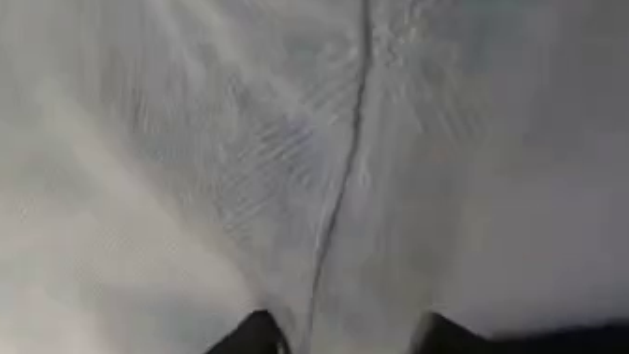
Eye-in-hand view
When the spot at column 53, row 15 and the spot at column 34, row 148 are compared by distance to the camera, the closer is the spot at column 53, row 15.
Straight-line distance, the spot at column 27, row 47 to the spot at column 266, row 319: 5.7 centimetres.
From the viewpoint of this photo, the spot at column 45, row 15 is 8.5 centimetres away.
